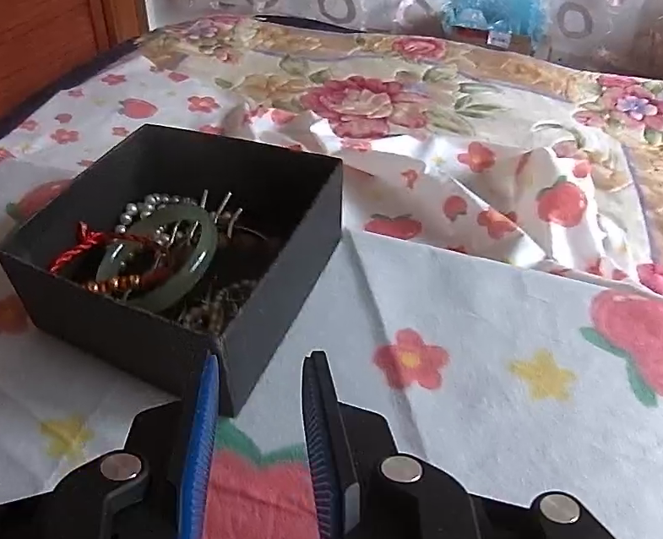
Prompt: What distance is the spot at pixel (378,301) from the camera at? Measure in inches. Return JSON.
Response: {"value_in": 10.6}

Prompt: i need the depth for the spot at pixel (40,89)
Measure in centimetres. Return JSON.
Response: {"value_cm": 99.3}

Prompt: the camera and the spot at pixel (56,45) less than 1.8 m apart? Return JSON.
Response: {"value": true}

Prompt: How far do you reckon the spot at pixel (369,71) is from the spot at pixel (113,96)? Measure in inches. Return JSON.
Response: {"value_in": 23.0}

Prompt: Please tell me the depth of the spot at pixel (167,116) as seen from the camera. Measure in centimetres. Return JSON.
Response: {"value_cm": 94.2}

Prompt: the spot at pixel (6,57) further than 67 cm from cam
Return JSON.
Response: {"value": true}

